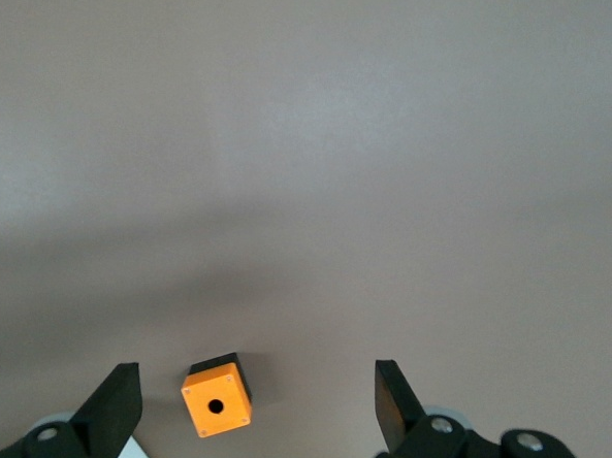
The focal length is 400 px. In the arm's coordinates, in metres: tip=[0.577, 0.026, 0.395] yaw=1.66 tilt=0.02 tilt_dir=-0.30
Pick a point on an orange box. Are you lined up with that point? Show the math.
Orange box: at (216, 391)
Going straight down, the gripper lands at: (276, 226)
Error right in the image: about -0.082 m
Error up in the image: about -0.213 m
Image right, in the arm's axes = (cos(yaw), sin(yaw)) = (cos(1.66), sin(1.66)) = (-0.089, 0.996)
Image up, in the arm's axes = (-sin(yaw), cos(yaw)) = (-0.996, -0.089)
Move = error right * image right + error up * image up = -0.082 * (-0.089, 0.996) + (-0.213) * (-0.996, -0.089) = (0.219, -0.063) m
Target = tip + move = (0.577, 0.026) + (0.219, -0.063) = (0.796, -0.037) m
Distance to move = sqrt(0.219^2 + (-0.063)^2) = 0.228 m
Lined up (within 0.02 m)? 0.228 >= 0.02, so no
